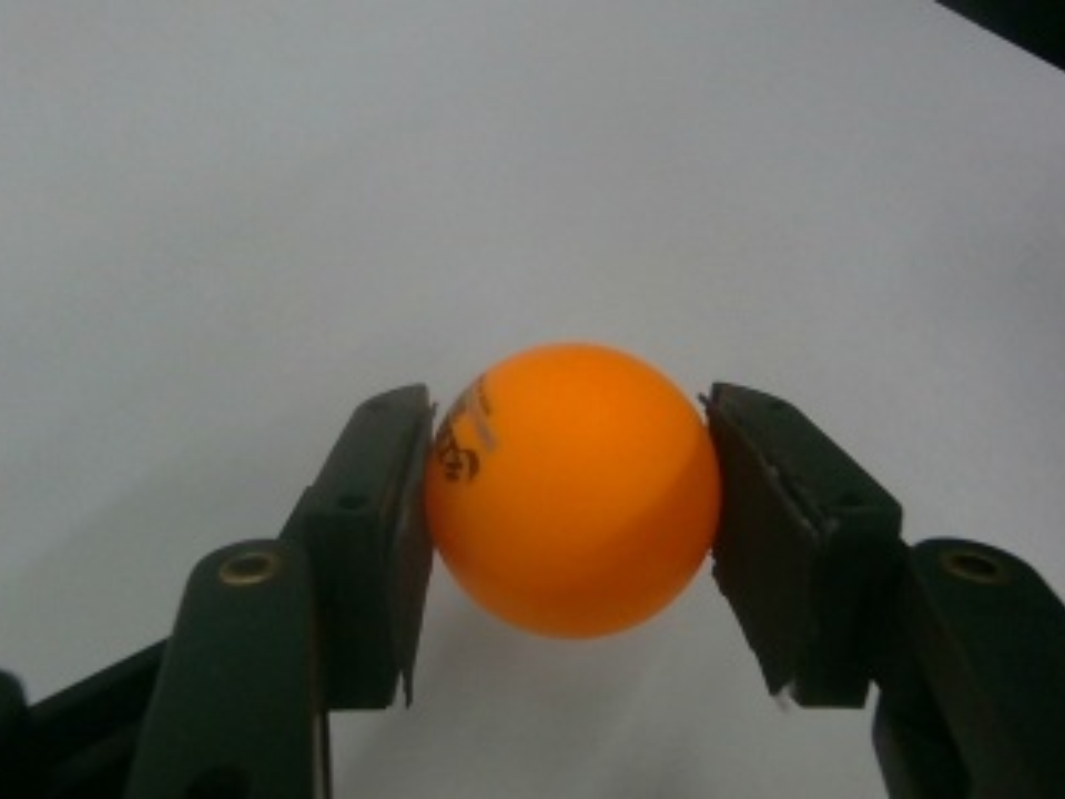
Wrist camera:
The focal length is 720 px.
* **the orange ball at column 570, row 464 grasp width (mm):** 33
